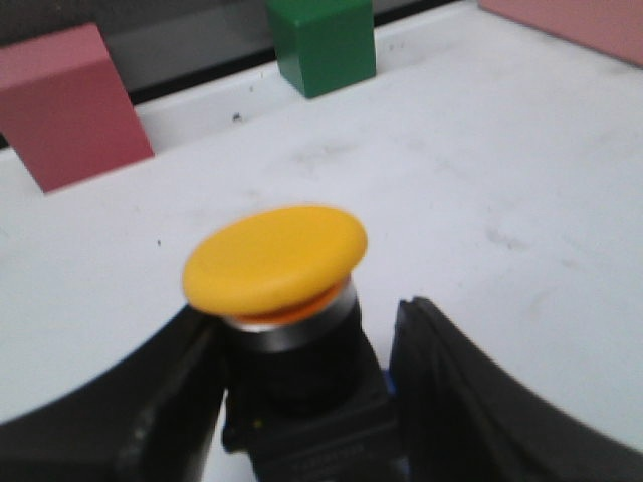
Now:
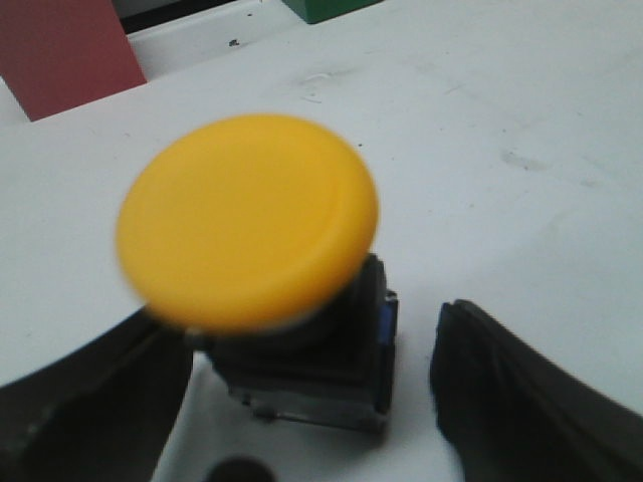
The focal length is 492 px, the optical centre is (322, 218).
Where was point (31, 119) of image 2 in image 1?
[45, 194]
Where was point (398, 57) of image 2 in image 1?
[390, 134]
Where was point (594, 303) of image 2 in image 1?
[574, 384]
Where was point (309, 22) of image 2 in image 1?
[308, 98]
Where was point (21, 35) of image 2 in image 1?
[40, 118]
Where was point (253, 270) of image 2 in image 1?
moved
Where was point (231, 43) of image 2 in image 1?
[234, 118]
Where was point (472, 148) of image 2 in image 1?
[460, 226]
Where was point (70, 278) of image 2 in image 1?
[84, 356]
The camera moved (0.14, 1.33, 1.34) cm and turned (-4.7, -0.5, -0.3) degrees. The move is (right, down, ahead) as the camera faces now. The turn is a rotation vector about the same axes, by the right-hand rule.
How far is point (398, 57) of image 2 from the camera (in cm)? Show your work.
Same point in image 1: (390, 134)
Lens distortion: small
Without the rotation = (390, 134) rotated by (4.7, 0.5, 0.3) degrees = (396, 92)
Shift in y = 92 - 57 = 35 px
Pixels from centre = 92 - 218 = -126 px
Depth = (focal length * move down - pixels from centre * move ahead) / shift = (492 * 1.33 - (-126) * 1.34) / 35 = (654.36 - (-168.84)) / 35 = 823.2 / 35 = 23.5 cm
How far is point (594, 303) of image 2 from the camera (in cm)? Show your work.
Same point in image 1: (574, 384)
Lens distortion: small
Without the rotation = (574, 384) rotated by (4.7, 0.5, 0.3) degrees = (573, 342)
Shift in y = 342 - 303 = 39 px
Pixels from centre = 342 - 218 = 124 px
Depth = (focal length * move down - pixels from centre * move ahead) / shift = (492 * 1.33 - 124 * 1.34) / 39 = (654.36 - 166.16) / 39 = 488.2 / 39 = 12.5 cm
